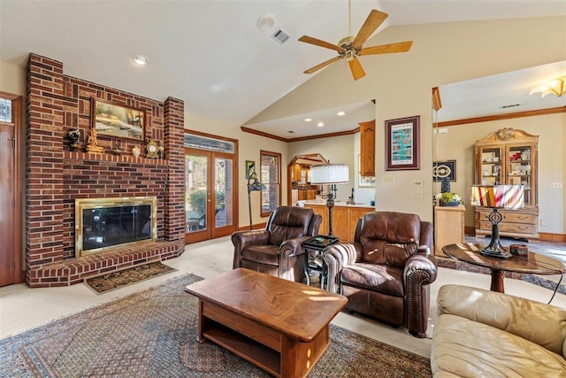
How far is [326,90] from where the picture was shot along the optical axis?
4.79 m

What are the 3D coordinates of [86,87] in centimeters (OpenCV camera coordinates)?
(-293, -151, 366)

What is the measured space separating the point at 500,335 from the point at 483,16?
13.0 feet

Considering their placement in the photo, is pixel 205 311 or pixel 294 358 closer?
pixel 294 358

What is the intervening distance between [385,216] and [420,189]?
4.77ft

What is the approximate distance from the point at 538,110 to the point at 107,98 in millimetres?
8012

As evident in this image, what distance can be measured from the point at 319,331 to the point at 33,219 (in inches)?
144

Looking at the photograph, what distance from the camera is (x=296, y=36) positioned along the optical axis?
12.6 feet

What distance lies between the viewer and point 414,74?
3877 mm

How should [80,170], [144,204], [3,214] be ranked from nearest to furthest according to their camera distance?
1. [3,214]
2. [80,170]
3. [144,204]

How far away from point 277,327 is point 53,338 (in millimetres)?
1961

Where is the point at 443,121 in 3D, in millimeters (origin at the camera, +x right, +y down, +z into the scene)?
(3879, -1624, 5938)

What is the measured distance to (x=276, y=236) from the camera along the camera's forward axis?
11.4ft

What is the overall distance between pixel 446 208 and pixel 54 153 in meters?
5.58

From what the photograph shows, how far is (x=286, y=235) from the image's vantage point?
343cm

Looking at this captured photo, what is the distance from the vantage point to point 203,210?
547 cm

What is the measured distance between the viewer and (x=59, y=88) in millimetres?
3201

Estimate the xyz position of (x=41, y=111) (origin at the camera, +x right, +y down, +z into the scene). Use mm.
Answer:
(-3004, -966, 3051)

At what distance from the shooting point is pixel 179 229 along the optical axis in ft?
15.2

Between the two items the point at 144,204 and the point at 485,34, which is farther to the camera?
the point at 144,204

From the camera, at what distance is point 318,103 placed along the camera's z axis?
4.88 m

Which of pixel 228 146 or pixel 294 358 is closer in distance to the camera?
pixel 294 358

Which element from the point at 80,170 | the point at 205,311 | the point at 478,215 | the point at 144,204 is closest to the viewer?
the point at 205,311
